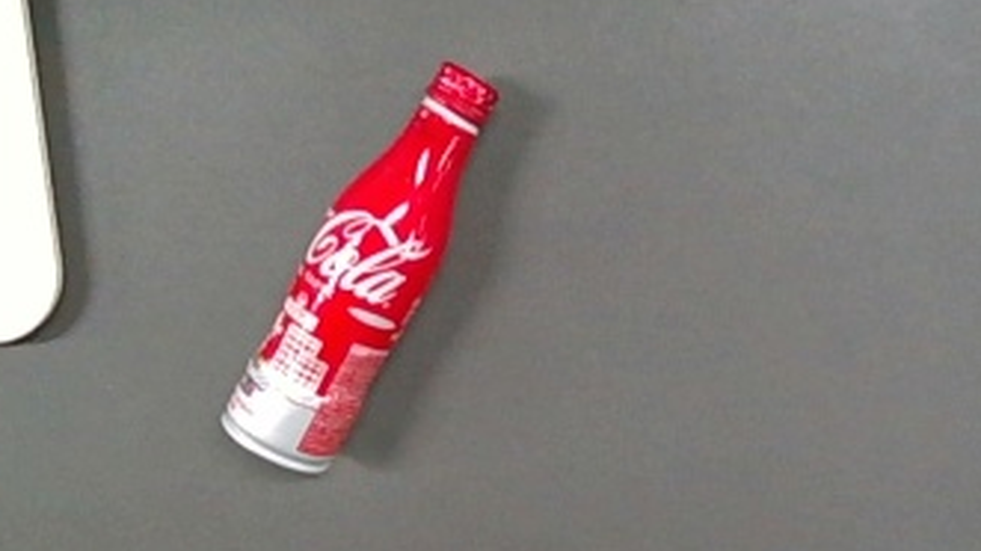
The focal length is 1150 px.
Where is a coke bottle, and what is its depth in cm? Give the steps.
Position in the image: (371, 259)
Edges: (270, 457), (469, 73)
Apparent span = √((469 - 270)² + (457 - 73)²) = 433 px
True span ≈ 18.7 cm
Depth = focal length × true span / apparent span = 1150 × 18.7 / 433 = 49.7 cm
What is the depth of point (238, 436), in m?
0.504
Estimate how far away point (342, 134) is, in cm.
51.8
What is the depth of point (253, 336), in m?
0.534
